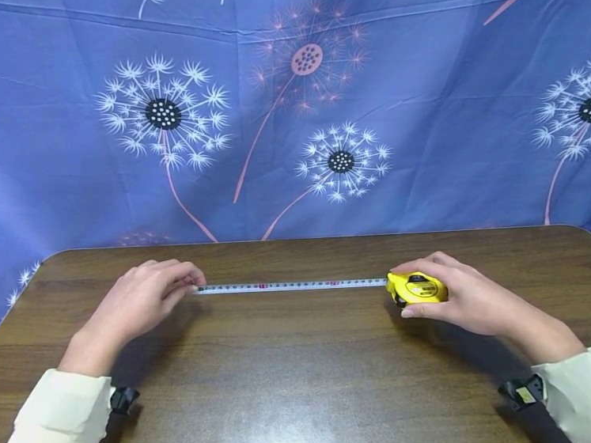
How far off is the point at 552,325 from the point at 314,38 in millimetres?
434

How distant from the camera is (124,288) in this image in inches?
16.79

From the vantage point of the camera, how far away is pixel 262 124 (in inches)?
20.20

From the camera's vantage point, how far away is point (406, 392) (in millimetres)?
467

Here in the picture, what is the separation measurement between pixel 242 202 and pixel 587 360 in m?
0.48

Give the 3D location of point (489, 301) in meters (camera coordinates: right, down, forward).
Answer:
(0.210, 0.096, 0.415)

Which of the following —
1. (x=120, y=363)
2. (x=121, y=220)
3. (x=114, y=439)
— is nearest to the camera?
(x=114, y=439)

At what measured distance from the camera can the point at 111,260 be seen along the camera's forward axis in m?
0.67

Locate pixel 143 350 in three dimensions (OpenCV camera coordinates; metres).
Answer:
(-0.214, 0.202, 0.505)

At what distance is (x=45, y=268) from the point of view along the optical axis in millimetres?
653

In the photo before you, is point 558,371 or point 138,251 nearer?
point 558,371

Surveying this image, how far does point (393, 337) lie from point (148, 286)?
1.121 ft

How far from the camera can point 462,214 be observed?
69.7 centimetres

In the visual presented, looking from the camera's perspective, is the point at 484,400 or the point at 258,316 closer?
the point at 484,400

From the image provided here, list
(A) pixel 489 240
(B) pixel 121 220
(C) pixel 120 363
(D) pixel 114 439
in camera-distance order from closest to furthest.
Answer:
(D) pixel 114 439, (C) pixel 120 363, (B) pixel 121 220, (A) pixel 489 240

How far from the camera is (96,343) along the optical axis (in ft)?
1.21

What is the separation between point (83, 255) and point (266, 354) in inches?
16.77

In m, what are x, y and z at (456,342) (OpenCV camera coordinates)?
(0.220, 0.183, 0.520)

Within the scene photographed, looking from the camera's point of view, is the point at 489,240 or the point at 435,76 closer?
the point at 435,76

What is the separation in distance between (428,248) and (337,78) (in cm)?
37.4

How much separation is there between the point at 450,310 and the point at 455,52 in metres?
0.35

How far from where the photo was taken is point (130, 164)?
1.818 ft

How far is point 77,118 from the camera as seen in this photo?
1.600 feet
